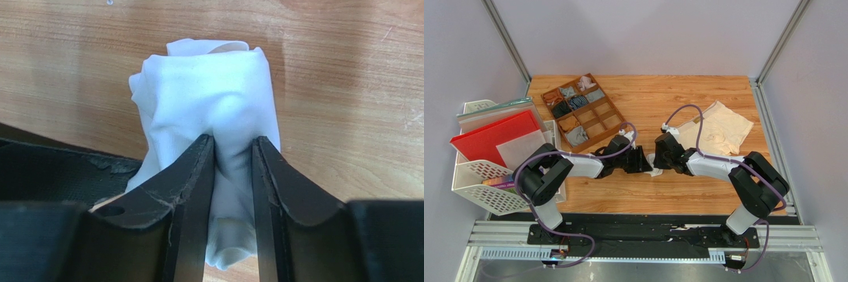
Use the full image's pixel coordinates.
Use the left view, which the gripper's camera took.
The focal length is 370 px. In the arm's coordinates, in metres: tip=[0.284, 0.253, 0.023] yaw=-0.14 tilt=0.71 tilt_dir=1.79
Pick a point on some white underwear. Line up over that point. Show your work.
White underwear: pixel (209, 92)
Where the gripper would land: (229, 144)
Offset right in the image: about -0.004 m
Offset up in the image: about 0.024 m
Image right, in the arm's axes = (cos(yaw), sin(yaw)) = (cos(-0.14), sin(-0.14)) = (0.990, -0.140)
Image up, in the arm's axes = (-sin(yaw), cos(yaw)) = (0.140, 0.990)
Move = offset right * image right + offset up * image up = -0.004 * (0.990, -0.140) + 0.024 * (0.140, 0.990) = (-0.001, 0.024) m
Target = tip + move = (0.284, 0.253) + (-0.001, 0.024) = (0.283, 0.277) m
Distance to move = sqrt((-0.001)^2 + 0.024^2) = 0.024 m
Lined up to begin with (within 0.02 m)? 0.024 >= 0.02, so no
